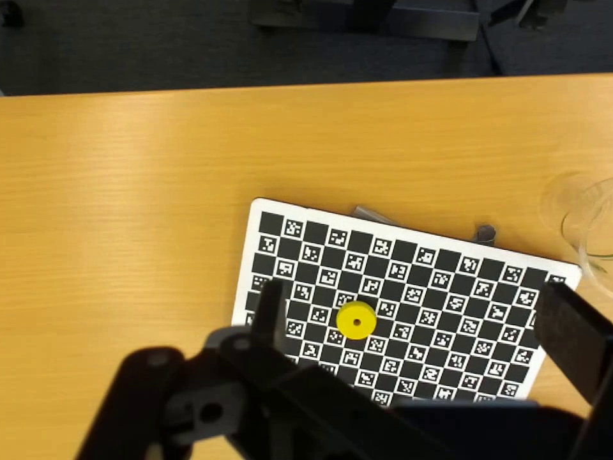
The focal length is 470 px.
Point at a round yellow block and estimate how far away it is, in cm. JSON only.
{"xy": [355, 317], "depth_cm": 42.7}
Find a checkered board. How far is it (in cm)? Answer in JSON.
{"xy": [448, 288], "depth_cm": 42.7}
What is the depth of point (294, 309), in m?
0.441
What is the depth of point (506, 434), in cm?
8.8
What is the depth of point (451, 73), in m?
1.342
